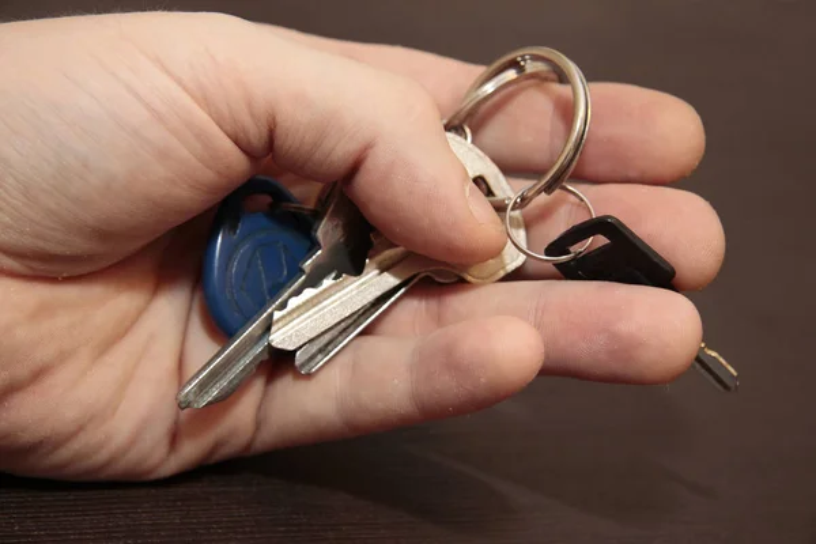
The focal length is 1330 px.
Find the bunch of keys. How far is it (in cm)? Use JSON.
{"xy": [373, 272], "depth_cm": 24.4}
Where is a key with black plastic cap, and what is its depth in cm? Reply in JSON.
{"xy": [630, 271], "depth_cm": 23.9}
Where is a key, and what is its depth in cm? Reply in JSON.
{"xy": [386, 279], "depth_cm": 24.5}
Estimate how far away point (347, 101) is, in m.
0.231
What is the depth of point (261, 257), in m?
0.246
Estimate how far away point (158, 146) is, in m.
0.226
